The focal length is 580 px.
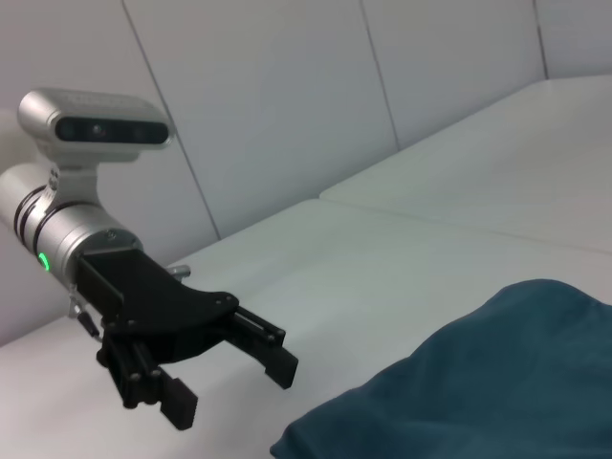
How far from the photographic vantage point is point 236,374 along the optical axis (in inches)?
21.35

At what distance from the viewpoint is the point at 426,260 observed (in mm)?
631

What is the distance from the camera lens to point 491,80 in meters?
1.16

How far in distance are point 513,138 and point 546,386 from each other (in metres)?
0.62

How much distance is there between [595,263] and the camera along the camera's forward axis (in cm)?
51.9

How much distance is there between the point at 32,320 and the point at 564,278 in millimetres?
724

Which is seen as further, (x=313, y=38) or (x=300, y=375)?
(x=313, y=38)

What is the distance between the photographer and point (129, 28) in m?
0.85

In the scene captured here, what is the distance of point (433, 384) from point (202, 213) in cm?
63.0

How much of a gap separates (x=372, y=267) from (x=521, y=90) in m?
0.72

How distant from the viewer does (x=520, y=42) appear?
3.822 ft

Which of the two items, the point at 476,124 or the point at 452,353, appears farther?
the point at 476,124

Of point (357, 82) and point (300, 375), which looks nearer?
point (300, 375)

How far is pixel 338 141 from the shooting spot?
104.7cm

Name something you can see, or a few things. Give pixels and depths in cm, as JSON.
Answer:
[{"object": "similar wall", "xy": [288, 85], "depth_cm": 98.2}]

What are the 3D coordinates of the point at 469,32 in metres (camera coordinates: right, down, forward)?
(0.299, -0.380, 1.109)

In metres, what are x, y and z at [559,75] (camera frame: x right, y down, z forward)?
(0.500, -0.316, 1.177)

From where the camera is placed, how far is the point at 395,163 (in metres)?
1.01
